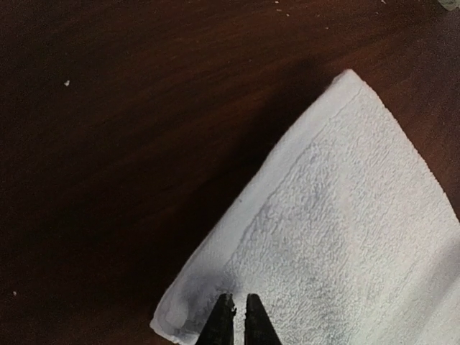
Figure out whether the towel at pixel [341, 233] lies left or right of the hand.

right

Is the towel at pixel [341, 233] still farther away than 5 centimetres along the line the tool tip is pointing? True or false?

false

